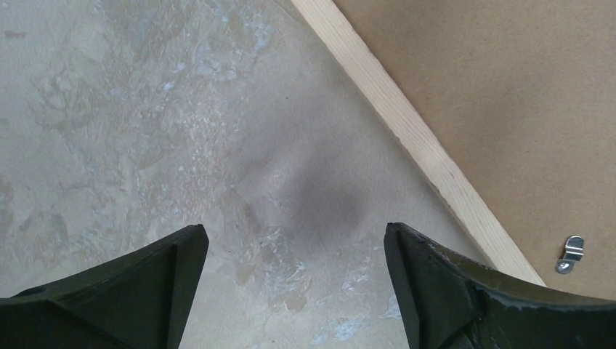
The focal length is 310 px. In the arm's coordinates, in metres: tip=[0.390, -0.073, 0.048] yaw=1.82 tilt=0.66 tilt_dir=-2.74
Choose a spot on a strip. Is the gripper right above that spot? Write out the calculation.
Strip: pixel (426, 156)
Going straight down, the gripper lands at: (305, 211)
Offset right in the picture ~ 0.063 m
Offset up in the picture ~ 0.033 m
Picture right, in the arm's axes = (cos(yaw), sin(yaw)) = (cos(1.82), sin(1.82)) = (-0.247, 0.969)
Picture up, in the arm's axes = (-sin(yaw), cos(yaw)) = (-0.969, -0.247)
Move = offset right * picture right + offset up * picture up = 0.063 * (-0.247, 0.969) + 0.033 * (-0.969, -0.247) = (-0.048, 0.053) m
Goal = tip + move = (0.390, -0.073) + (-0.048, 0.053) = (0.342, -0.020) m
Distance to move = sqrt((-0.048)**2 + 0.053**2) = 0.072 m
Lined up (within 0.02 m)? 0.072 >= 0.02, so no
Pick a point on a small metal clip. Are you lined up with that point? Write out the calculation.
Small metal clip: pixel (574, 245)
Going straight down, the gripper lands at: (305, 211)
Offset right in the picture ~ 0.144 m
Offset up in the picture ~ -0.012 m
Picture right, in the arm's axes = (cos(yaw), sin(yaw)) = (cos(1.82), sin(1.82)) = (-0.247, 0.969)
Picture up, in the arm's axes = (-sin(yaw), cos(yaw)) = (-0.969, -0.247)
Move = offset right * picture right + offset up * picture up = 0.144 * (-0.247, 0.969) + (-0.012) * (-0.969, -0.247) = (-0.024, 0.142) m
Goal = tip + move = (0.390, -0.073) + (-0.024, 0.142) = (0.366, 0.069) m
Distance to move = sqrt((-0.024)**2 + 0.142**2) = 0.144 m
Lined up (within 0.02 m)? 0.144 >= 0.02, so no
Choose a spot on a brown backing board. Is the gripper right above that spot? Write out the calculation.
Brown backing board: pixel (499, 65)
Going straight down, the gripper lands at: (305, 211)
Offset right in the picture ~ 0.092 m
Offset up in the picture ~ 0.077 m
Picture right, in the arm's axes = (cos(yaw), sin(yaw)) = (cos(1.82), sin(1.82)) = (-0.247, 0.969)
Picture up, in the arm's axes = (-sin(yaw), cos(yaw)) = (-0.969, -0.247)
Move = offset right * picture right + offset up * picture up = 0.092 * (-0.247, 0.969) + 0.077 * (-0.969, -0.247) = (-0.097, 0.070) m
Goal = tip + move = (0.390, -0.073) + (-0.097, 0.070) = (0.293, -0.003) m
Distance to move = sqrt((-0.097)**2 + 0.070**2) = 0.120 m
Lined up (within 0.02 m)? 0.120 >= 0.02, so no
